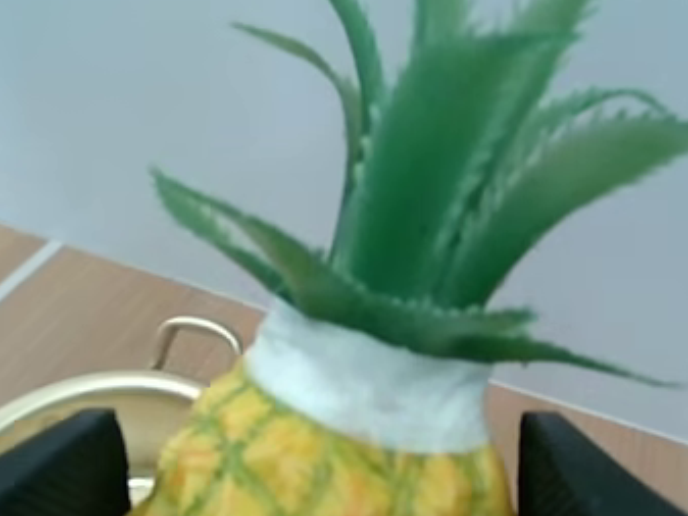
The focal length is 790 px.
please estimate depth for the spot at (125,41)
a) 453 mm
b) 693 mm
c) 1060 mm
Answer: a
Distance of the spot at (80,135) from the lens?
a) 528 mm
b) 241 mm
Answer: a
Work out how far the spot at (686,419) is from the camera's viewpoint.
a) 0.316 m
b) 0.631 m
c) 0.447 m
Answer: c
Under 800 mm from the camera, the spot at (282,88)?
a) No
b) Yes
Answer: b
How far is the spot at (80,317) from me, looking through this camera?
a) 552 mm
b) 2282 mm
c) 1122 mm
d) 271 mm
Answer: a
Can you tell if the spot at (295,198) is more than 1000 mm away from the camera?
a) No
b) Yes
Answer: a
